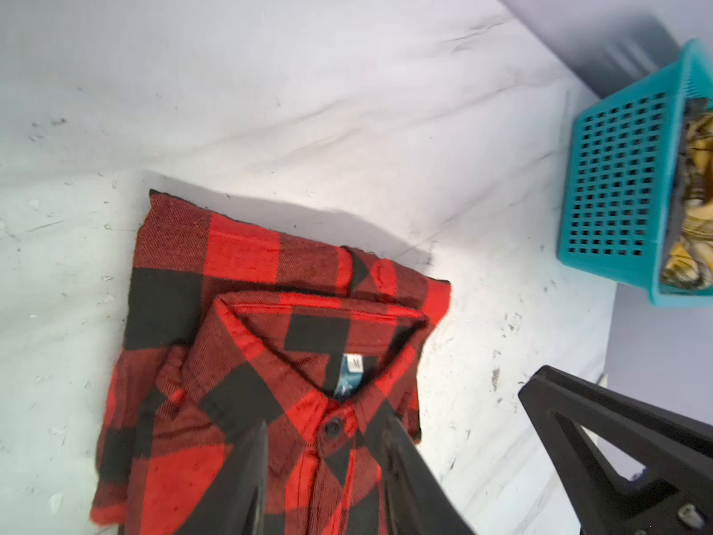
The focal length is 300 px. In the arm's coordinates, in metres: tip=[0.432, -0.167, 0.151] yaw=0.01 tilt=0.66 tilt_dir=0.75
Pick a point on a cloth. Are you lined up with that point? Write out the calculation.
Cloth: pixel (253, 305)
Going straight down, the gripper lands at: (250, 356)
Error right in the picture ≈ 0.003 m
Error up in the picture ≈ 0.025 m
Picture right, in the arm's axes = (cos(yaw), sin(yaw)) = (cos(0.01), sin(0.01)) = (1.000, 0.010)
Picture up, in the arm's axes = (-sin(yaw), cos(yaw)) = (-0.010, 1.000)
Move = error right × picture right + error up × picture up = 0.003 × (1.000, 0.010) + 0.025 × (-0.010, 1.000) = (0.003, 0.025) m
Target = tip + move = (0.432, -0.167) + (0.003, 0.025) = (0.435, -0.142) m
Length of the move = √(0.003² + 0.025²) = 0.025 m
Lined up (within 0.02 m)? 0.025 ≥ 0.02, so no
